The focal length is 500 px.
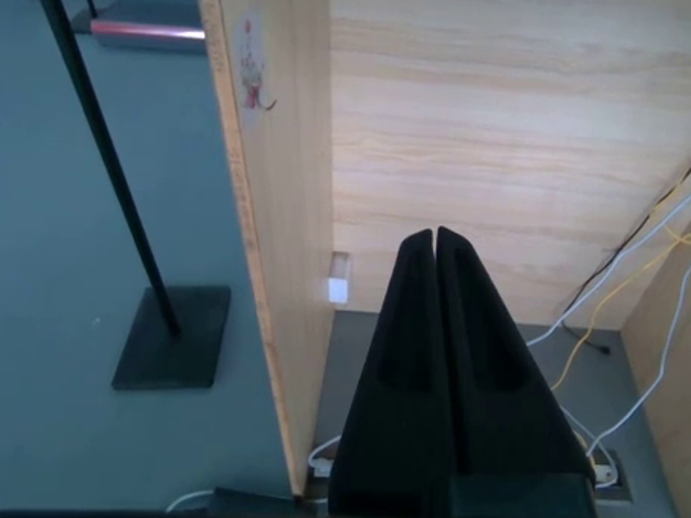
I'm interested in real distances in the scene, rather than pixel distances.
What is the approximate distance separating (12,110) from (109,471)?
1.270 m

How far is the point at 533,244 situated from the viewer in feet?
3.518

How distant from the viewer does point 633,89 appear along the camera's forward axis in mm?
810

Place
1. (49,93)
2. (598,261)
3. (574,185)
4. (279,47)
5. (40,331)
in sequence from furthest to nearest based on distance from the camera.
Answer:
(49,93) > (40,331) > (598,261) > (574,185) > (279,47)

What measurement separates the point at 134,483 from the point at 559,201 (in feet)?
3.231

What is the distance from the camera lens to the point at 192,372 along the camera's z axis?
3.693 feet

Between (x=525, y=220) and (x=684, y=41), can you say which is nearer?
(x=684, y=41)

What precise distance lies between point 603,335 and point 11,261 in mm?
1475

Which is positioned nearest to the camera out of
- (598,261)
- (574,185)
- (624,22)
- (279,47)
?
(279,47)

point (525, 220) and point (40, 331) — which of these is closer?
point (525, 220)

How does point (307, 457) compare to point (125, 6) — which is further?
point (125, 6)

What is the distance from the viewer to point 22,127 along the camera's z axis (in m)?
1.673

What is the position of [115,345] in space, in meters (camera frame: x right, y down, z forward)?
(-0.505, 0.193, 1.188)

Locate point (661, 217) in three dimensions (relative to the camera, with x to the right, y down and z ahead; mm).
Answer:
(639, -85, 971)

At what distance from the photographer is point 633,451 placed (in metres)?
1.036

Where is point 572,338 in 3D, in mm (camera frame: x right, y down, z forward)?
(566, 201, 1213)

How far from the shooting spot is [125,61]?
191.9cm

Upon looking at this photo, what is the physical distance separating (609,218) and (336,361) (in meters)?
0.671

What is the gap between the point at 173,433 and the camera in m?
1.062

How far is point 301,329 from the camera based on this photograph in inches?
30.55

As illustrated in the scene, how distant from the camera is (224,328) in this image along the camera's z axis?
1.211 m

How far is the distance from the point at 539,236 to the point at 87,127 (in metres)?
1.403

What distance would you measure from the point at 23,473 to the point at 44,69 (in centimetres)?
141.9
